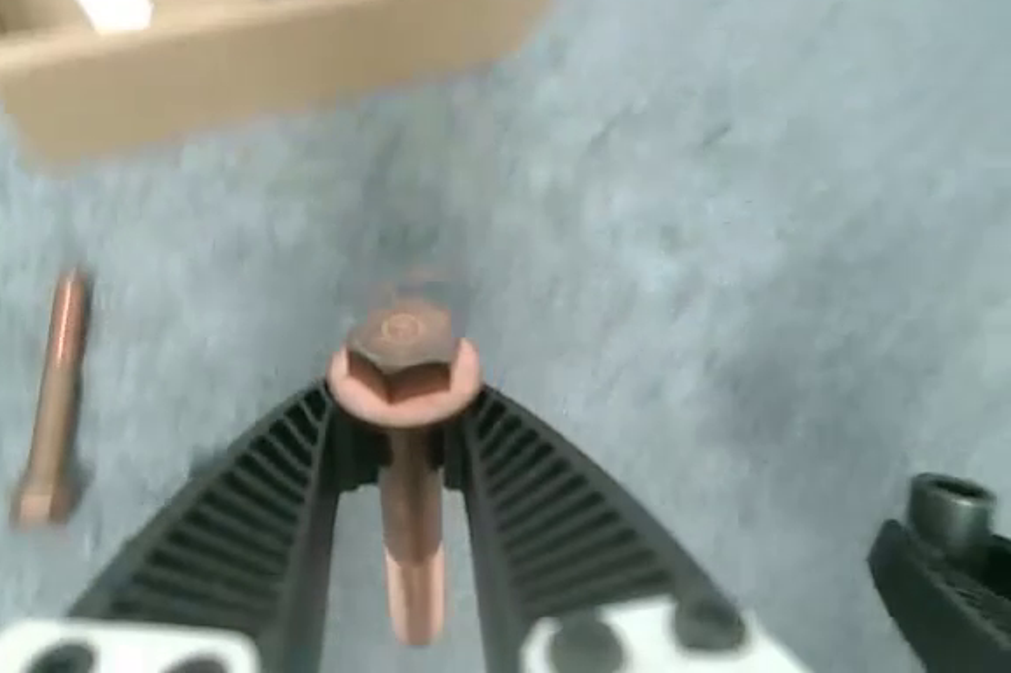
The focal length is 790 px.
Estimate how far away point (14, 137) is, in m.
0.27
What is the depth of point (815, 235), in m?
0.35
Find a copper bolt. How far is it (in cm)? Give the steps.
Position in the image: (44, 497)
Endpoints: (39, 525), (87, 288)
Size in pixels = √((87 - 39)² + (525 - 288)²) = 242 px
True size ≈ 7.3 cm
Depth = focal length · true size / size in pixels = 790 · 7.3 / 242 = 23.8 cm
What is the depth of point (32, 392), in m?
0.25
